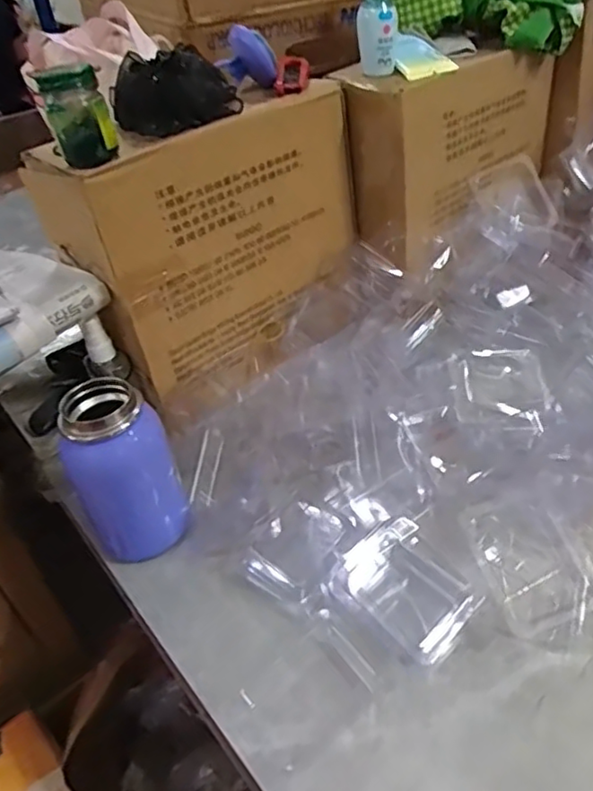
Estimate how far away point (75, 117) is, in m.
0.446
